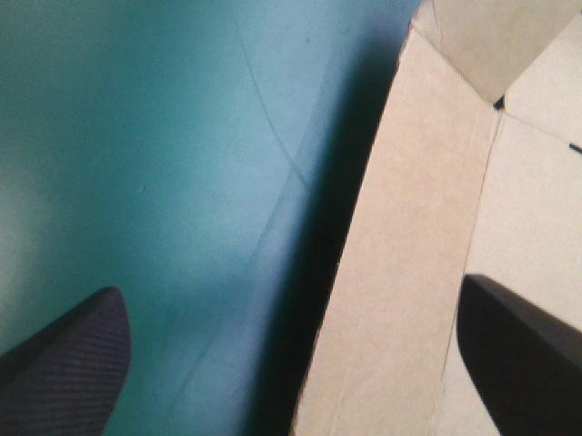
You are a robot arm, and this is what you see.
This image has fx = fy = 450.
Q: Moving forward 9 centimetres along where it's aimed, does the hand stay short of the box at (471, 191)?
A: Yes
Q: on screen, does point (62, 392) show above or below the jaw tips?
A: Point (62, 392) appears below the jaw tips in the picture.
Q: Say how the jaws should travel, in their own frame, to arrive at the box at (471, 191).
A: The gripper should go 10.8 centimetres right, 2.0 centimetres down and 14.8 centimetres forward.
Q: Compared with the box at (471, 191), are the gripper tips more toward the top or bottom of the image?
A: The gripper tips are closer to the bottom edge than the box at (471, 191).
